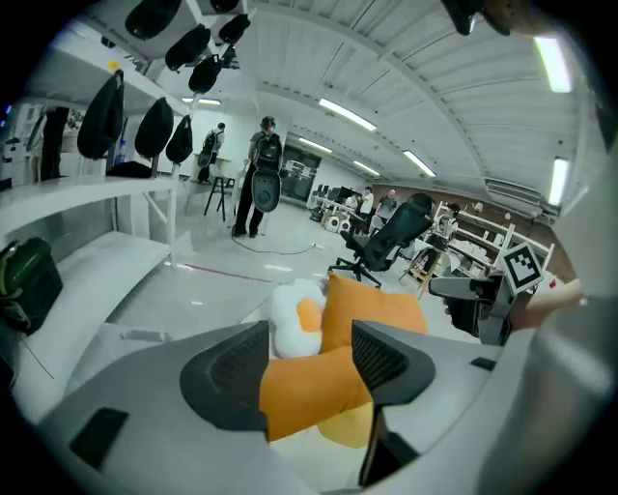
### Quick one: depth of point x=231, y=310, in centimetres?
Point x=231, y=310 sits about 75.2 cm away.

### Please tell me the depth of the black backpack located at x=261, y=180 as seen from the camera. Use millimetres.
The camera is 1429 mm from the black backpack located at x=261, y=180.

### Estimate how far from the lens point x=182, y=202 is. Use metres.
I'd estimate 1.574 m.

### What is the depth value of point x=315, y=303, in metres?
Approximately 0.529 m.

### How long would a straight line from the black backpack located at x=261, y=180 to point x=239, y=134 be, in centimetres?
My estimate is 346.1 cm.

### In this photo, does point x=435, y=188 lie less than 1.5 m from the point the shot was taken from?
nope

